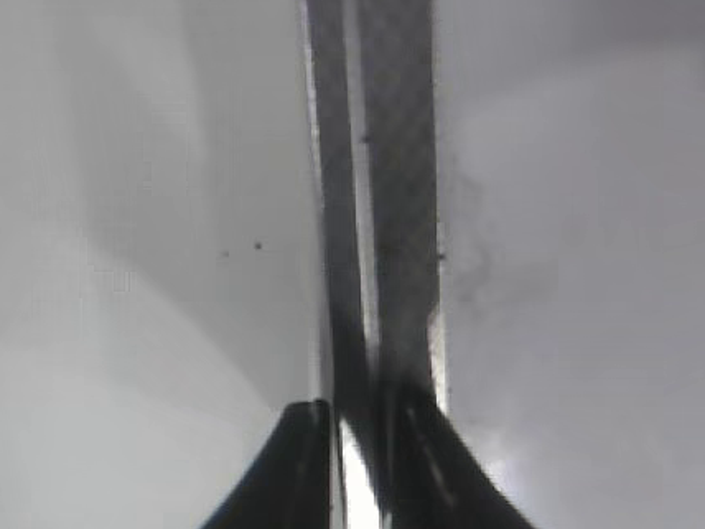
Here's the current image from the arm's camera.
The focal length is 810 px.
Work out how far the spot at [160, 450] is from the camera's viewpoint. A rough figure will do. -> It's roughly 13 cm from the lens.
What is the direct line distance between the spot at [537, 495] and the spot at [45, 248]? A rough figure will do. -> Approximately 8 cm.
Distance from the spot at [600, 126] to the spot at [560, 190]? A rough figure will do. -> Best guess: 1 cm.
